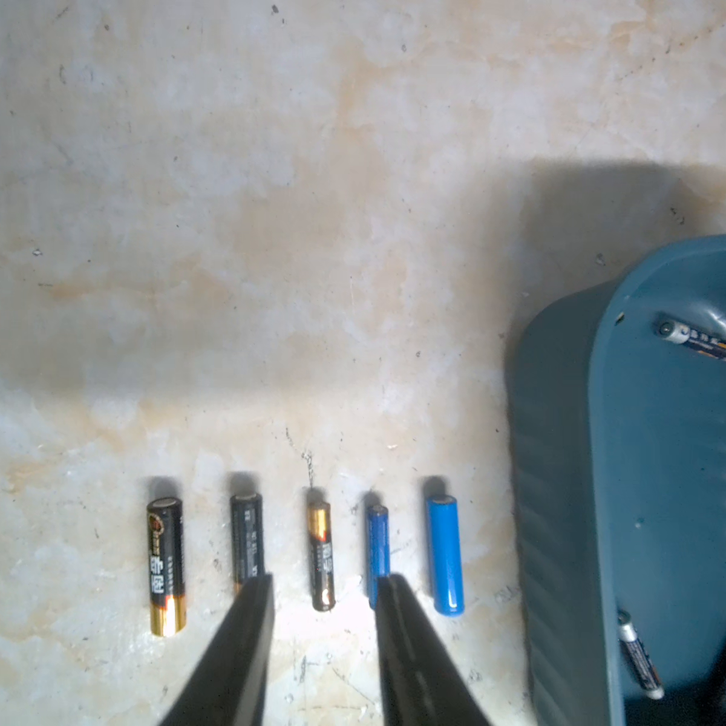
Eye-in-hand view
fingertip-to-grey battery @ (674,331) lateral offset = right: 170 mm
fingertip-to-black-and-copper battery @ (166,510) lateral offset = left: 69 mm
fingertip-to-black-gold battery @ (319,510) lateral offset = left: 8 mm
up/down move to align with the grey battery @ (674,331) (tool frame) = up: 10 mm
